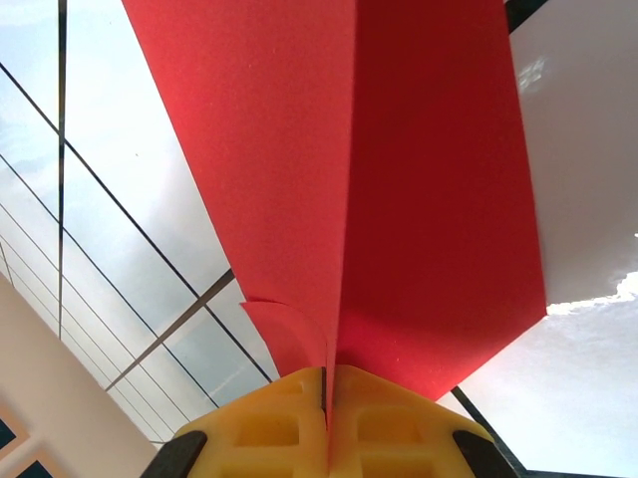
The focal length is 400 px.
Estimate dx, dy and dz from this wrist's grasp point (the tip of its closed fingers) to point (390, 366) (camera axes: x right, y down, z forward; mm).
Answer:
(17, -2, 11)

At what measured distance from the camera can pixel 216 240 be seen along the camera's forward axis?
14.7 cm

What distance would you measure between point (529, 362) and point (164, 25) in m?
0.120

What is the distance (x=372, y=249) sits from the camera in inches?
3.43

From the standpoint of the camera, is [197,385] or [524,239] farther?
[197,385]

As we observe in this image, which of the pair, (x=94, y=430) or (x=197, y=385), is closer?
(x=197, y=385)

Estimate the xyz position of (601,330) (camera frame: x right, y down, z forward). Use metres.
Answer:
(0.056, 0.017, 0.077)

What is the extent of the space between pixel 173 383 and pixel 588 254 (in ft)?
0.992

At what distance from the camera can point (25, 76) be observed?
0.169m

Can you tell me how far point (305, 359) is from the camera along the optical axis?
0.452ft

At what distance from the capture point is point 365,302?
0.095 meters

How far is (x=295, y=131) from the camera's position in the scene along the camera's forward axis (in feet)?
0.289

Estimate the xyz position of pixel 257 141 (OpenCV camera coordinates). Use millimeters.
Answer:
(-15, -25, 99)

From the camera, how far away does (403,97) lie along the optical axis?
0.068 meters

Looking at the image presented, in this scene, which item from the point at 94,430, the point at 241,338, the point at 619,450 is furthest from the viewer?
the point at 94,430

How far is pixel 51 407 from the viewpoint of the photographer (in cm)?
56.5

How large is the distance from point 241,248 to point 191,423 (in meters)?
0.071

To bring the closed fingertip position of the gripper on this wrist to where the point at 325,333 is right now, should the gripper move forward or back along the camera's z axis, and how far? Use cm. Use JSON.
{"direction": "forward", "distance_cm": 2.6}

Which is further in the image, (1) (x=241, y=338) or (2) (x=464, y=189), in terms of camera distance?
(1) (x=241, y=338)

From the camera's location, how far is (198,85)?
0.101 meters

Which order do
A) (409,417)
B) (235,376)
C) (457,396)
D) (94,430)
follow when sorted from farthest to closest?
(94,430)
(235,376)
(457,396)
(409,417)

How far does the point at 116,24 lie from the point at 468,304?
124 millimetres

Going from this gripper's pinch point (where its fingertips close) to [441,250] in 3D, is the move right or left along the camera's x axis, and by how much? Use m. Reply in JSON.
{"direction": "right", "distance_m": 0.023}

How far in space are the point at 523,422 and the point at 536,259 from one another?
53 mm

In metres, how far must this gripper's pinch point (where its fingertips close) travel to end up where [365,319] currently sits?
0.019

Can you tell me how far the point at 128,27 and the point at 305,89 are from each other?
0.227 ft

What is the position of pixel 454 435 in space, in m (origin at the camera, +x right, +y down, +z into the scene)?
(0.021, 0.030, 0.060)
